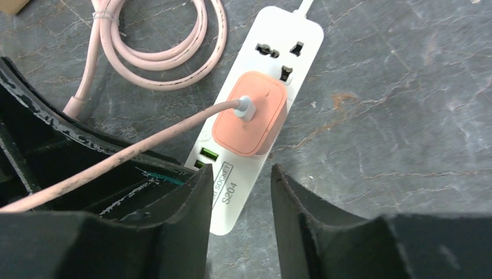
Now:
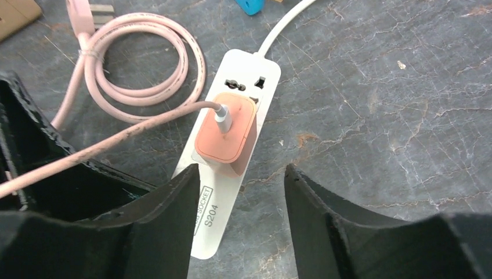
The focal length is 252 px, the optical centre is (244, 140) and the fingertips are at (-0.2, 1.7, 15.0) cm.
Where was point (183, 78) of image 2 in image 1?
[202, 36]
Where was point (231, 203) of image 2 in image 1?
[252, 179]
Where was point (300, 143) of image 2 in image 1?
[335, 105]
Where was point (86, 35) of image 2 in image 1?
out of view
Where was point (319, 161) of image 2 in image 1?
[358, 124]
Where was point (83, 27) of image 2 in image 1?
out of view
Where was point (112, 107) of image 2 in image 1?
[133, 74]
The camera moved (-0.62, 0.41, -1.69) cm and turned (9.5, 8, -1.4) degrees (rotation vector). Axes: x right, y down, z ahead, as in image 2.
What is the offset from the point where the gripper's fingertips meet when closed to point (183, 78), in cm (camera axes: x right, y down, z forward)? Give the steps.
Match in image 1: (202, 36)
Lens distortion: small
Corrected for the turn = (202, 36) rotated by (-9.5, -8, 1.4) degrees = (170, 78)
Parallax in x = 170 - 183 = -13 px
Pixels from centre = 170 - 244 = -74 px
Depth = (focal length · move right - pixels from centre · move ahead) / parallax = (252 · (-0.62) - (-74) · (-1.69)) / (-13) = (-156.24 - 125.06) / (-13) = -281.3 / (-13) = 21.6 cm
Right of the camera = (x - centre x) · depth / focal length = (183 - 244) · 21.6 / 252 = -5.2 cm
Down from the camera = (y - centre y) · depth / focal length = (78 - 140) · 21.6 / 252 = -5.3 cm
From the fingertips = (right, down, depth) - fingertips = (-5.2, -5.3, 21.6) - (-0.2, 1.7, 15.0) = (-5.0, -7.0, 6.6) cm
Between the fingers? no
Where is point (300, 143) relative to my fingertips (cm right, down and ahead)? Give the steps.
Match in image 1: (335, 105)
Lens distortion: small
Corrected for the turn = (335, 105) rotated by (-9.5, -8, 1.4) degrees = (297, 149)
Parallax in y = 149 - 143 = 6 px, too small to triangulate
Depth ≈ 22.0 cm
Right of the camera = (x - centre x) · depth / focal length = (300 - 244) · 22.0 / 252 = 4.9 cm
Down from the camera = (y - centre y) · depth / focal length = (143 - 140) · 22.0 / 252 = 0.3 cm
From the fingertips = (right, down, depth) - fingertips = (4.9, 0.3, 22.0) - (-0.2, 1.7, 15.0) = (5.1, -1.4, 7.0) cm
Between the fingers? no
